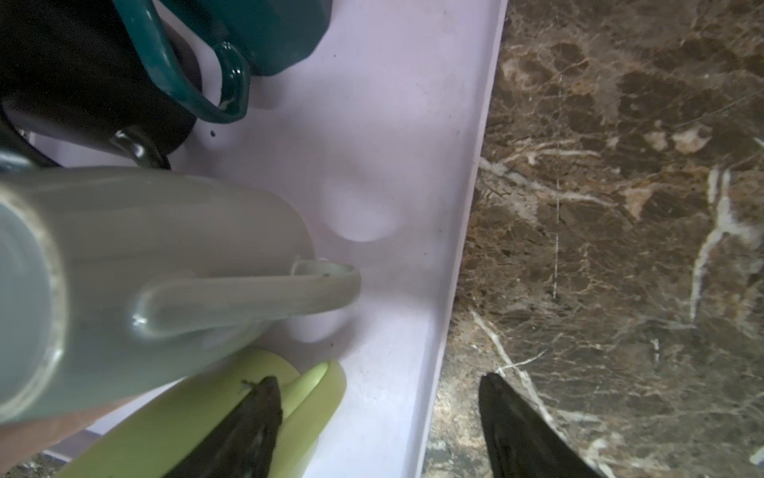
Operator: In image pixel coordinates, with x growing rightward, does the green mug @ (x=261, y=35) have a smaller x value than the black mug @ (x=80, y=93)?
Robot: no
Operator: Scanning the image like a line of English text, which would you come to first, the black mug @ (x=80, y=93) or the green mug @ (x=261, y=35)?
Robot: the black mug
Operator: If a plan requires the white mug @ (x=152, y=264) to be right of the gripper in the camera view, is that requirement met?
Robot: no
Operator: If a sonar at the camera pinged, whose echo would come back last, the green mug @ (x=261, y=35) or the white mug @ (x=152, y=264)?
Robot: the green mug
